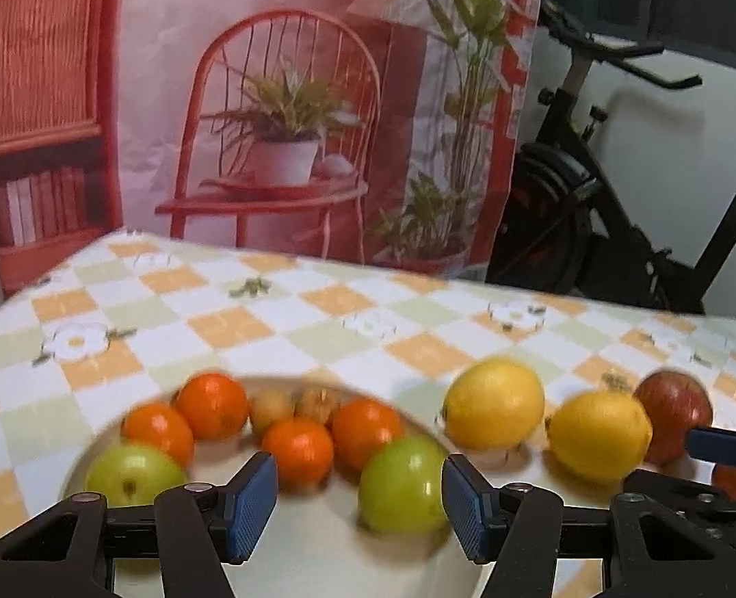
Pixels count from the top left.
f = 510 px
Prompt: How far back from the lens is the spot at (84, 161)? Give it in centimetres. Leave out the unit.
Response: 66.4

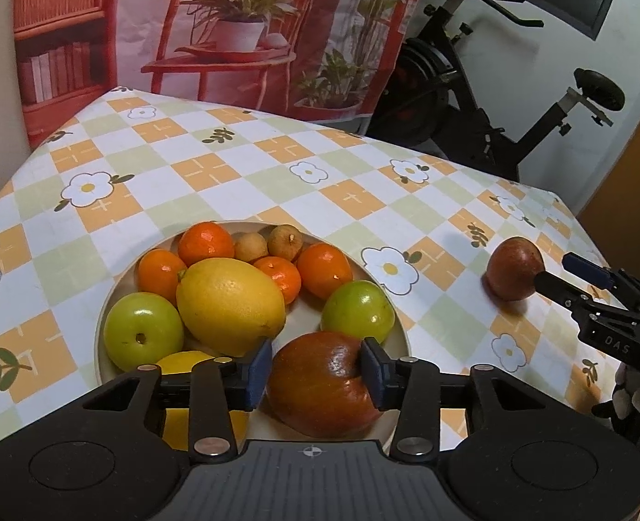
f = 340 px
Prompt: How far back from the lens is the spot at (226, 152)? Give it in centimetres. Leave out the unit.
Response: 36.1

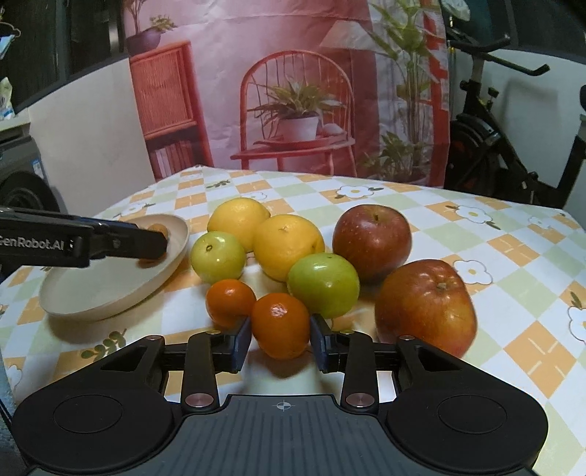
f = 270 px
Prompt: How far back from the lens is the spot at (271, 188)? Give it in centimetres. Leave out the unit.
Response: 44.6

